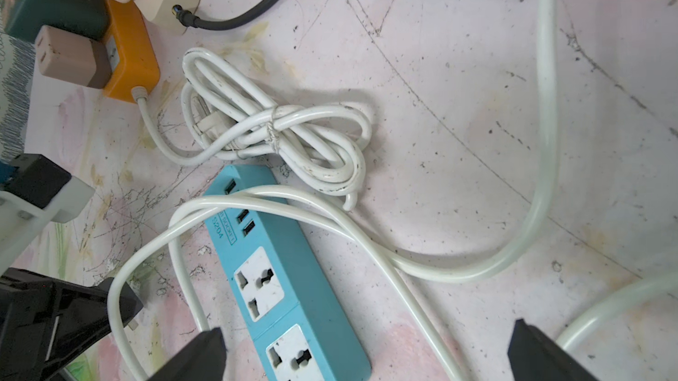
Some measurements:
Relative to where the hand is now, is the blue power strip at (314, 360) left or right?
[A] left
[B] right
[A]
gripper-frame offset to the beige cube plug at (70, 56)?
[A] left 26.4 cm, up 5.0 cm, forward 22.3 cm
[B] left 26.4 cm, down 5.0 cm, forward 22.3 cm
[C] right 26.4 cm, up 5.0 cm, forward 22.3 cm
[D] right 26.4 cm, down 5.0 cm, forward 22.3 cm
[A]
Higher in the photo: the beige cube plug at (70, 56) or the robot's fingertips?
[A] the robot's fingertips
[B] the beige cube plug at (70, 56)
[B]
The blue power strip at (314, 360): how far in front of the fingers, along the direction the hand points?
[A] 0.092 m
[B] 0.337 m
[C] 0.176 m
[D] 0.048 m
[D]
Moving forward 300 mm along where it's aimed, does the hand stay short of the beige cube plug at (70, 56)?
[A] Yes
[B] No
[B]
